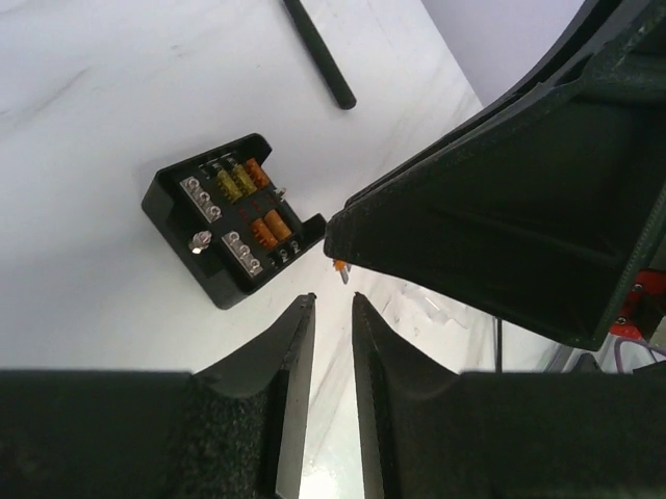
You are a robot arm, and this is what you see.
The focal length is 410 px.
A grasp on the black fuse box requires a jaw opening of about 7.9 centimetres.
